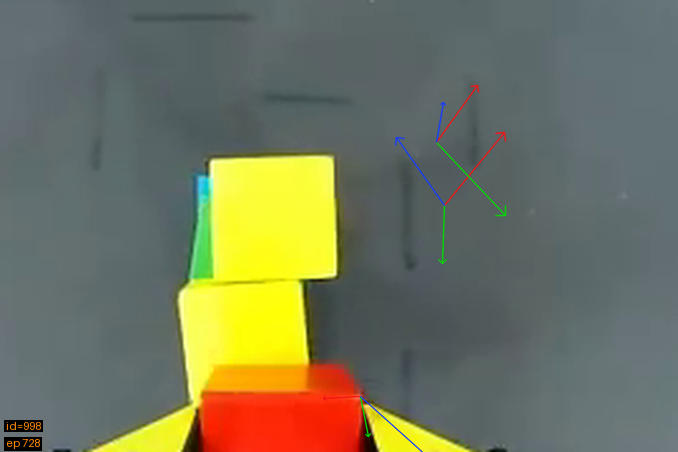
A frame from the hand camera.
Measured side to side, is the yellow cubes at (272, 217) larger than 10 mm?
Yes
